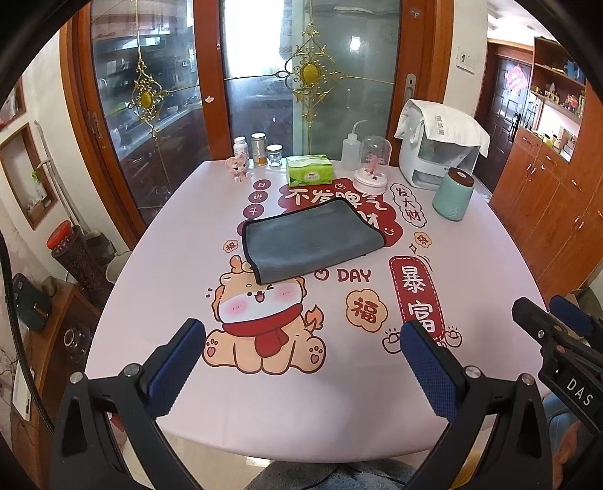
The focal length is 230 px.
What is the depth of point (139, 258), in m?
0.490
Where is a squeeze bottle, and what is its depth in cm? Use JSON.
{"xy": [352, 147], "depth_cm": 70.1}
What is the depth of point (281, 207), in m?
0.612
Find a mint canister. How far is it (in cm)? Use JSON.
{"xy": [453, 194], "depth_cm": 53.9}
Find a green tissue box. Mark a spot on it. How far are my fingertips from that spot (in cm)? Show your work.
Where the fingertips would meet: pixel (299, 316), depth ≈ 13.1 cm
Green tissue box: pixel (308, 170), depth ≈ 64.4 cm
Forward = object depth - fingertip depth = 64.4 - 13.1 = 51.3 cm
Right of the fingertips ≈ 2.6 cm
Down from the fingertips ≈ -28.2 cm
Distance = sqrt(forward^2 + right^2 + down^2) = sqrt(51.3^2 + 2.6^2 + (-28.2)^2) = 58.6 cm
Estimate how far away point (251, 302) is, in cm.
41.8
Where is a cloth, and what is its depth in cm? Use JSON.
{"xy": [455, 125], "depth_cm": 50.6}
